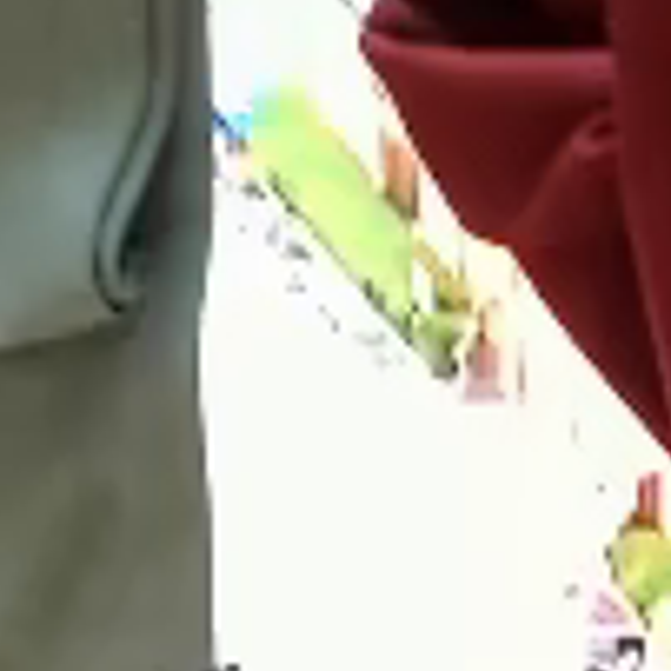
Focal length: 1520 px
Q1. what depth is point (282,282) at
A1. 13.2 inches

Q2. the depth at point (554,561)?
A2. 13.1 inches

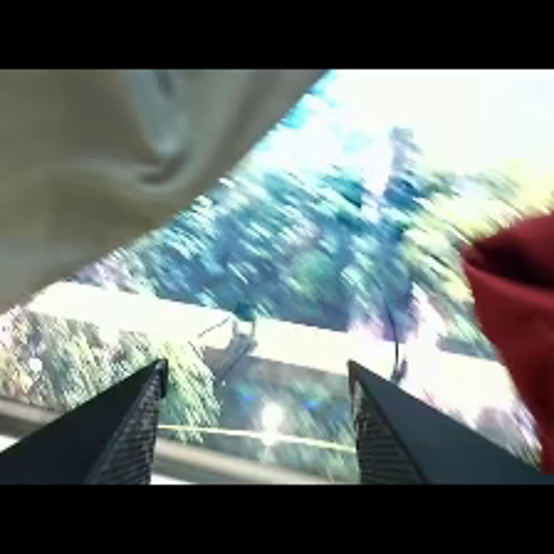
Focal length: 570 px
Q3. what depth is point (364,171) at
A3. 12.7 inches

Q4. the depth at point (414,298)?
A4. 13.1 inches

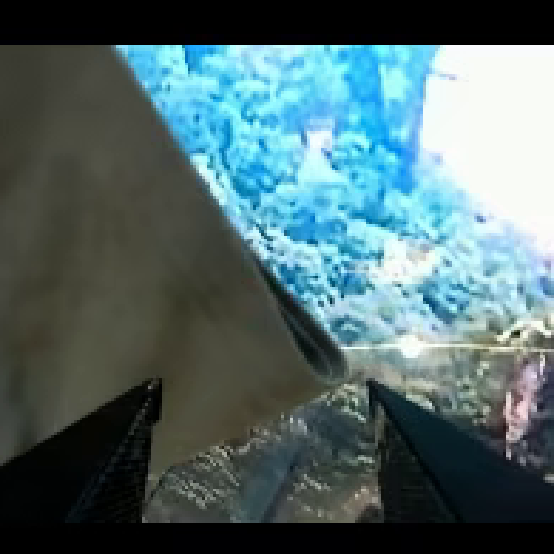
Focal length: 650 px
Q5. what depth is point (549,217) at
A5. 7.0 inches

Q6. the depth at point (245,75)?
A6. 7.8 inches

